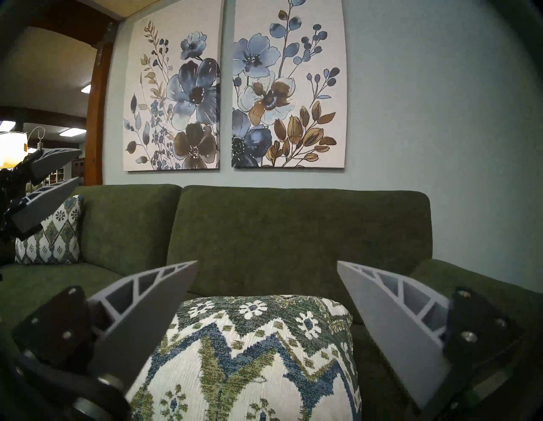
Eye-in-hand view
the cushion at [249, 353] range from camera	22.2cm
distance point [75, 193] to point [149, 144]	56.1cm
Euclidean distance point [372, 44] to point [354, 215]	91.3cm
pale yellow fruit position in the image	Not visible
